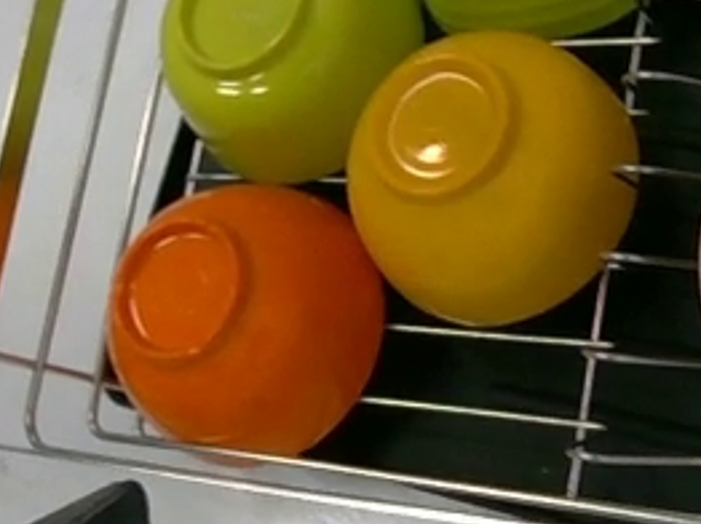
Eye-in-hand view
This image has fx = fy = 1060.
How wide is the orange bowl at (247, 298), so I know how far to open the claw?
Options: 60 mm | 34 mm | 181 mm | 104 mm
104 mm
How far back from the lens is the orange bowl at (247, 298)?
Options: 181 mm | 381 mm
381 mm
